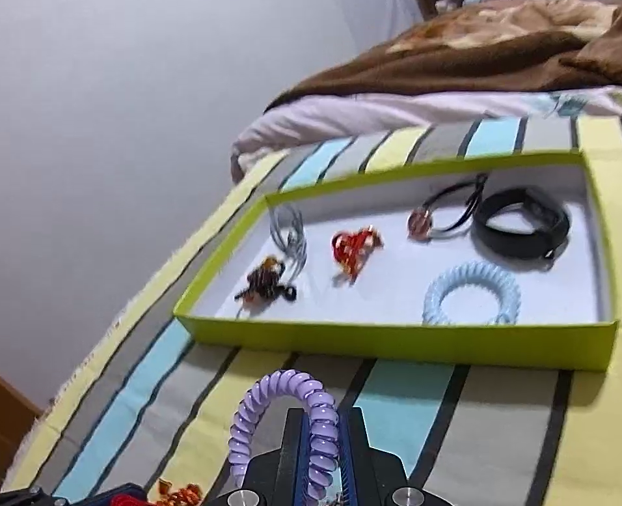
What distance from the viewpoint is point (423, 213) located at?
0.862 ft

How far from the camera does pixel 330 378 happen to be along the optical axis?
211 mm

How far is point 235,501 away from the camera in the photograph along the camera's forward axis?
2.62 inches

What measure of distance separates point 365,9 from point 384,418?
216.7cm

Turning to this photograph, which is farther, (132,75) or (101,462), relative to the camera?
(132,75)

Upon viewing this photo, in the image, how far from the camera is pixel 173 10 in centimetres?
122.9

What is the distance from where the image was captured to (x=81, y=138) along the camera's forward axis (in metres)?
1.127

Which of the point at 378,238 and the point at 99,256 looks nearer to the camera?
the point at 378,238

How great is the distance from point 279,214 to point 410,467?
266 millimetres

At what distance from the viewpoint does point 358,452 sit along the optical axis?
8.3 cm

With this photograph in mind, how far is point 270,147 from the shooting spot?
2.592ft

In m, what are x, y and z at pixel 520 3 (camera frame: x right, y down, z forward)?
(0.772, -0.999, 1.163)

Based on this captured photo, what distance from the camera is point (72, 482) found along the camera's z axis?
9.13 inches

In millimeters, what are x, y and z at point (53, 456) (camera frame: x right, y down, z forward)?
(-233, 168, 268)

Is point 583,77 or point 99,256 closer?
point 583,77

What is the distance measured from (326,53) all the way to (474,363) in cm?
182.9

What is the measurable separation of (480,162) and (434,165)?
3.5cm

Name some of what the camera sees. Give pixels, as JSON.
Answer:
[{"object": "purple coil hair tie", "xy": [324, 432]}, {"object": "blue coil hair tie", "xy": [472, 301]}]
